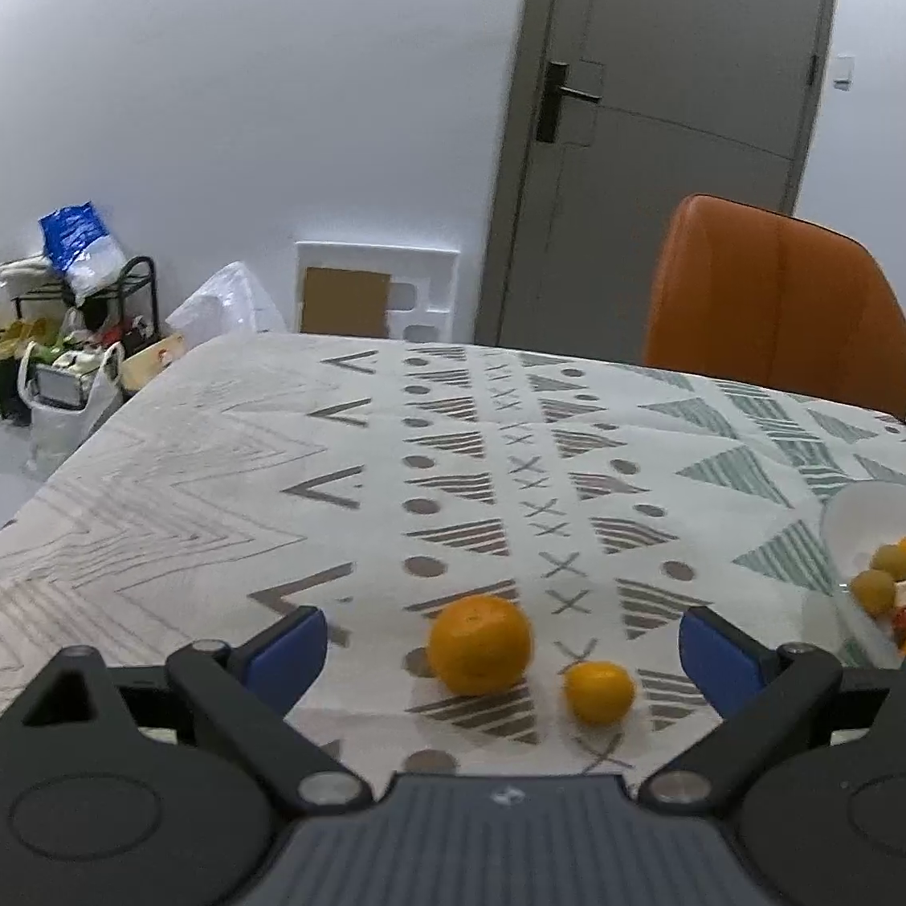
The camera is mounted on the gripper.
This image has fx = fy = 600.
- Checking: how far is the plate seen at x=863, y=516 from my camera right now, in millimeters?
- I'd estimate 312 millimeters.
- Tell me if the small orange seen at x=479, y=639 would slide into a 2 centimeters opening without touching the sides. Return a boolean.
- False
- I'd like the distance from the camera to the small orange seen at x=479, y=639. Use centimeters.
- Roughly 20.2 centimeters.
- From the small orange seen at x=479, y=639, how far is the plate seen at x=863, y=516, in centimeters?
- Roughly 25.1 centimeters.
